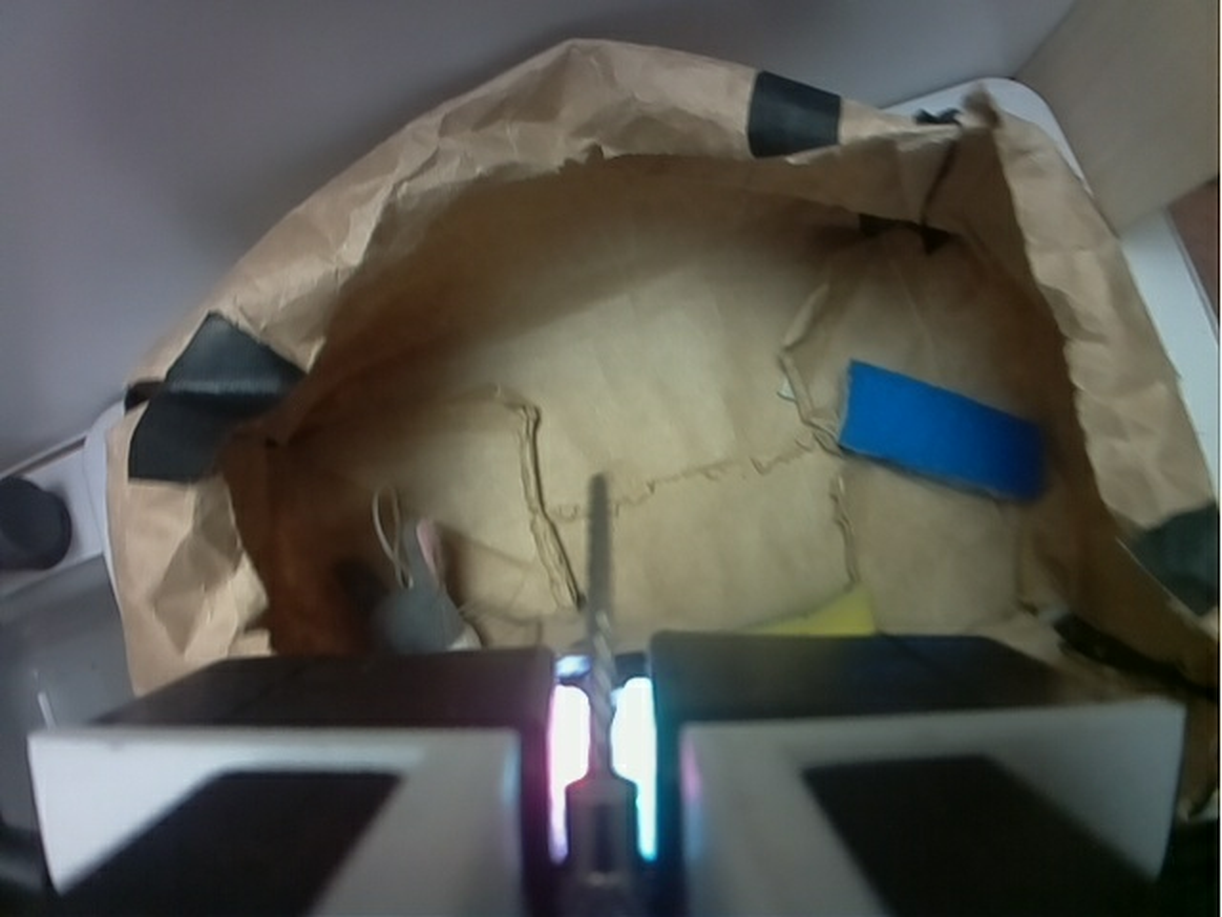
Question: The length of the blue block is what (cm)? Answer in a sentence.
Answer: The longest side of the blue block is approximately 6.7cm.

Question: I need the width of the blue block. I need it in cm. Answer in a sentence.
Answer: The estimated width of the blue block is 2.8cm.

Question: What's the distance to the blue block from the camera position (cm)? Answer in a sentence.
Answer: The blue block lies at roughly 20.4cm from the camera.

